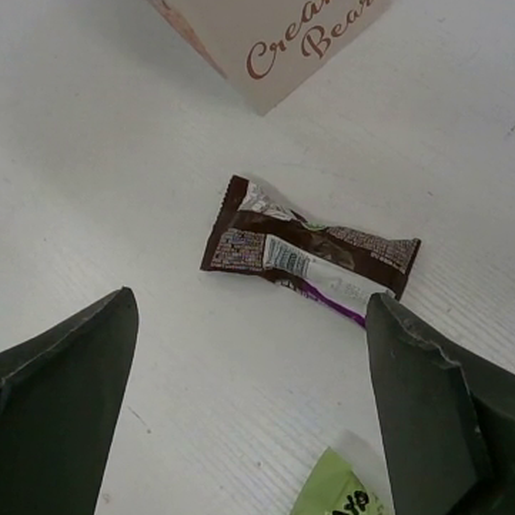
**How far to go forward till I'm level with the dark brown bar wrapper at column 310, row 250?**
Around 11.3 cm to go.

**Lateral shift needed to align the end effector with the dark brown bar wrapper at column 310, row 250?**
2.5 cm to the right, roughly.

